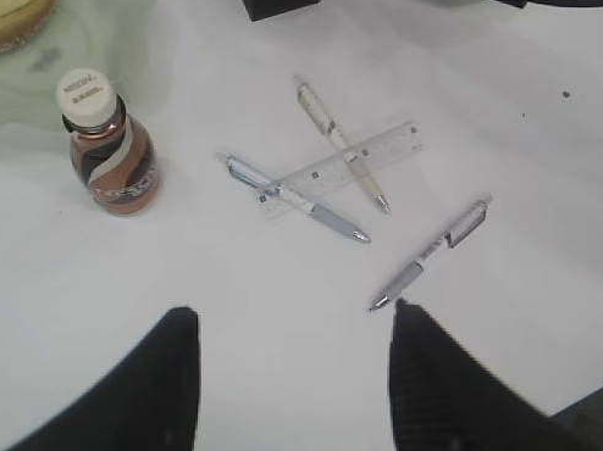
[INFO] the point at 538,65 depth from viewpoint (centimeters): 57.6
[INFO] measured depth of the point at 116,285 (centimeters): 47.5
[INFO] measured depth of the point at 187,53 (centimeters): 53.6
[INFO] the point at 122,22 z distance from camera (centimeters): 51.7
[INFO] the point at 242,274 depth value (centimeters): 48.9
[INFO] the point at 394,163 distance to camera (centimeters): 53.0
